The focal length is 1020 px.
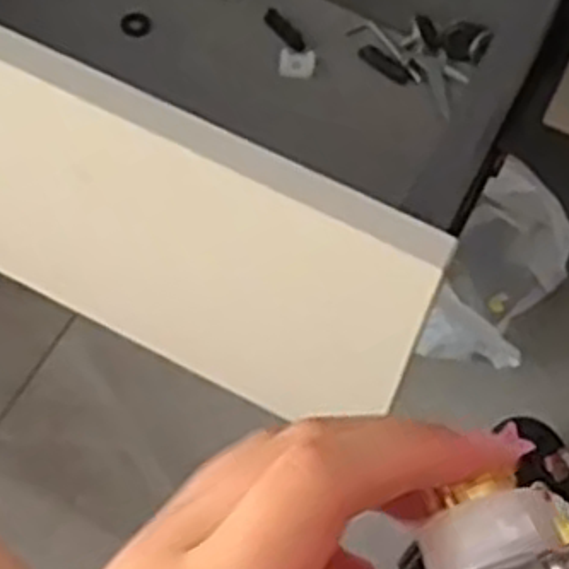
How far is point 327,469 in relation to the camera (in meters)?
0.197

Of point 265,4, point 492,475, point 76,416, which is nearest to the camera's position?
point 492,475

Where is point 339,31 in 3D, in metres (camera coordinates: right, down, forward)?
(0.038, -0.174, 0.702)

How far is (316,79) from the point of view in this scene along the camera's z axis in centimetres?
68.3

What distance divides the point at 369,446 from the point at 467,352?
2.217ft

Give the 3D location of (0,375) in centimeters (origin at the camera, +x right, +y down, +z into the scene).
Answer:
(-23.5, 7.5, 85.0)

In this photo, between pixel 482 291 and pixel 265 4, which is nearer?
pixel 265 4

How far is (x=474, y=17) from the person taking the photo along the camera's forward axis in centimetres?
69.0

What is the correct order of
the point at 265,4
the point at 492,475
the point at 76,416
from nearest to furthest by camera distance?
the point at 492,475, the point at 265,4, the point at 76,416

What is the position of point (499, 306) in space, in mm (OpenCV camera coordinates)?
(190, 19, 906)

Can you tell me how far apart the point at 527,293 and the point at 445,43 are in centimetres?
28.1

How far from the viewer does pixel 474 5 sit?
683 millimetres

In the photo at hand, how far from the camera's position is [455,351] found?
85.6 centimetres

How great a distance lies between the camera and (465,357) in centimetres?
87.3

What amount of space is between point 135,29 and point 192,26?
3.8 cm

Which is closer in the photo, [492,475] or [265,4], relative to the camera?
[492,475]

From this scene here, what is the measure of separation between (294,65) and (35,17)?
6.99 inches

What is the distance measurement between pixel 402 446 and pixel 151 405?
0.646m

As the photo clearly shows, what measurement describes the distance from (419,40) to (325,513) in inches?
21.36

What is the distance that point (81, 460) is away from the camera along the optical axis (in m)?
0.814

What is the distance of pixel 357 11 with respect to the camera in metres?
0.734

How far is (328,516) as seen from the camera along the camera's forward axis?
19.5cm
